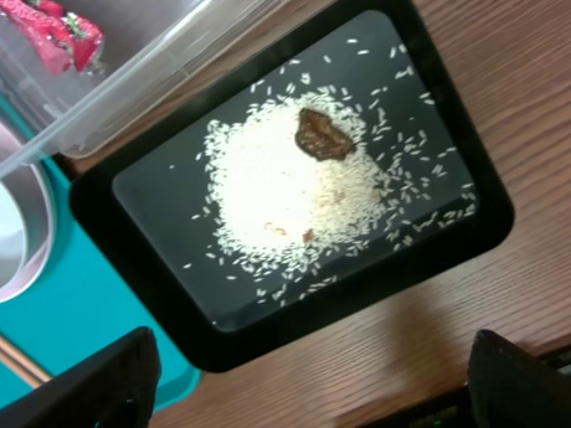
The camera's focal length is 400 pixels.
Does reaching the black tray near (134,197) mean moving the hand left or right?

Left

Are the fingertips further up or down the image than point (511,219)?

Down

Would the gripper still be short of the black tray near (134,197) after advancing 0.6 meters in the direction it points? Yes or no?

No

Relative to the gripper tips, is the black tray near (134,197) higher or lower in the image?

Higher

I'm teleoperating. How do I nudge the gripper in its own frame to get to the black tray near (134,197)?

Left by 0.145 meters, then down by 0.060 meters, then forward by 0.224 meters

